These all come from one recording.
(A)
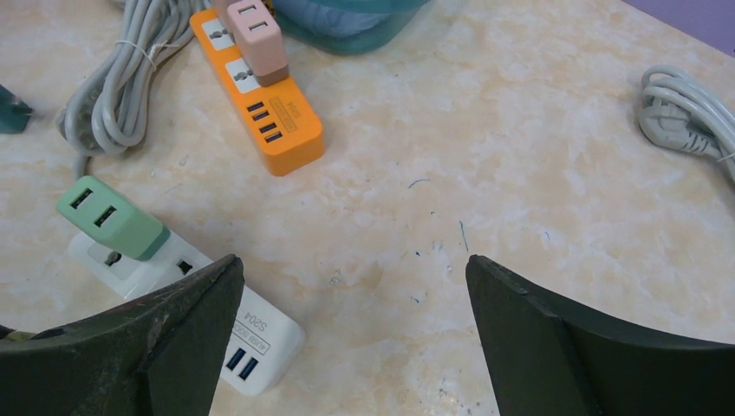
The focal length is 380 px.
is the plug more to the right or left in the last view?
left
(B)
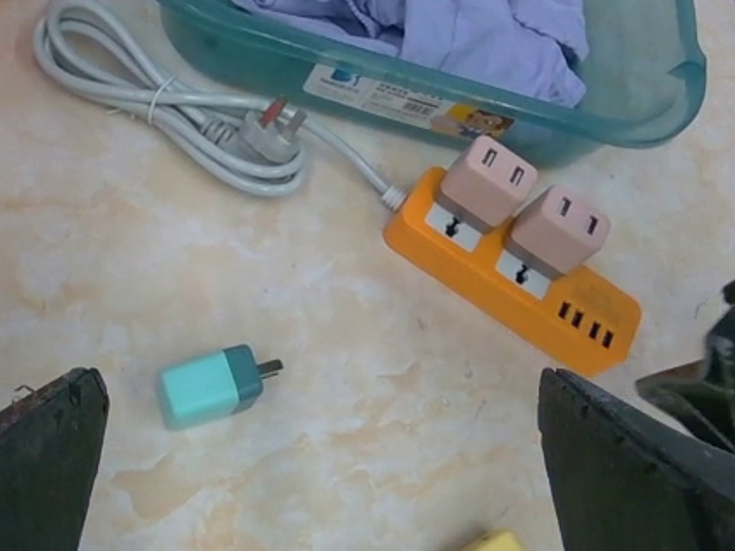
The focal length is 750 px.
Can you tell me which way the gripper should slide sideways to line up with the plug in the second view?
left
